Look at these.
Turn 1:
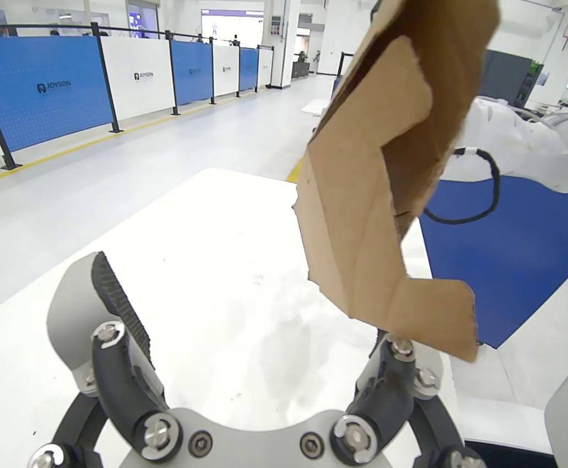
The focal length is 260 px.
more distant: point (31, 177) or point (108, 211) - Point (31, 177).
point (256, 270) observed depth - 0.44 m.
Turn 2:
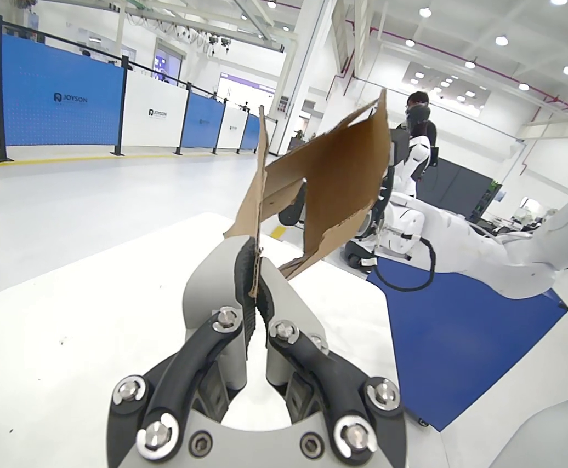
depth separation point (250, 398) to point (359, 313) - 0.29 m.
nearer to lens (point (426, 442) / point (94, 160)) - Point (426, 442).
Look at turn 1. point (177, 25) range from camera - 5.85 m.
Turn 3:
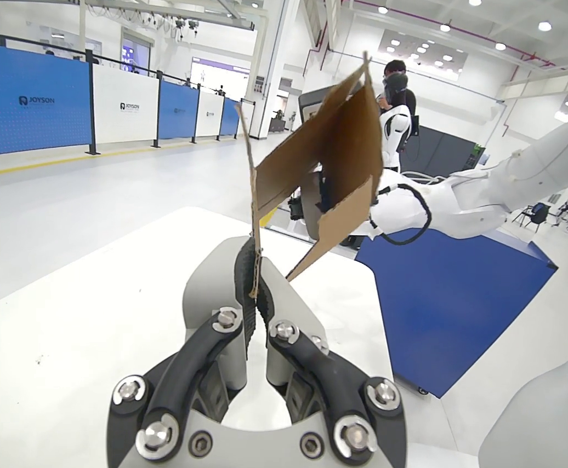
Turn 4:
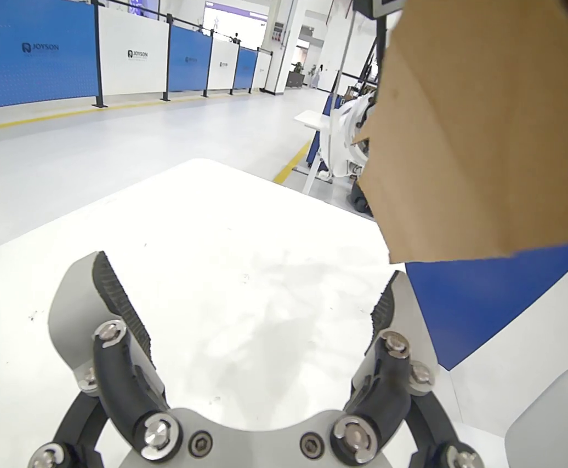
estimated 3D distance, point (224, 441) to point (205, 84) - 5.80 m.
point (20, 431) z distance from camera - 0.16 m.
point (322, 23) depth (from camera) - 6.28 m.
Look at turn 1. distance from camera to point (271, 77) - 6.56 m.
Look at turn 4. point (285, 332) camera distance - 0.34 m.
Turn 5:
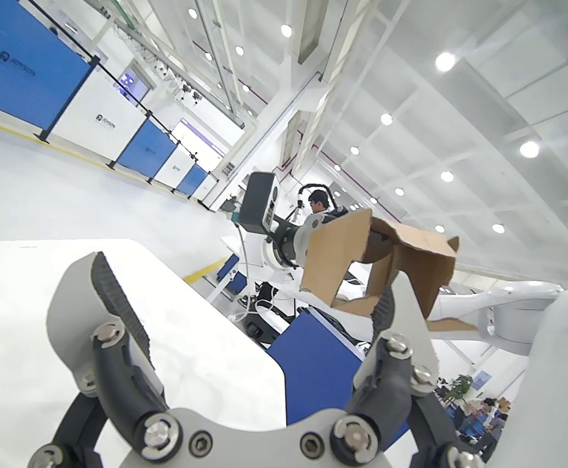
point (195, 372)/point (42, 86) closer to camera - Point (195, 372).
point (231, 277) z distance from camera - 2.46 m.
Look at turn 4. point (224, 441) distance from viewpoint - 0.05 m.
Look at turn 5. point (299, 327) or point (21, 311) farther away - Point (299, 327).
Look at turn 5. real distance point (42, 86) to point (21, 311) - 3.49 m.
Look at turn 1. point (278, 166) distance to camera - 2.92 m.
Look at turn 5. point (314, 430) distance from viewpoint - 0.06 m.
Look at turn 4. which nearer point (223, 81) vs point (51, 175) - Point (51, 175).
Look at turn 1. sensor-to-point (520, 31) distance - 5.45 m.
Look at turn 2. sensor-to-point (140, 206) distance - 2.29 m.
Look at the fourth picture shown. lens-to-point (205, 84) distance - 4.93 m.
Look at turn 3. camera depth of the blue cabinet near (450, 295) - 1.08 m.
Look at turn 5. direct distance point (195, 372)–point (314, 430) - 0.46 m.
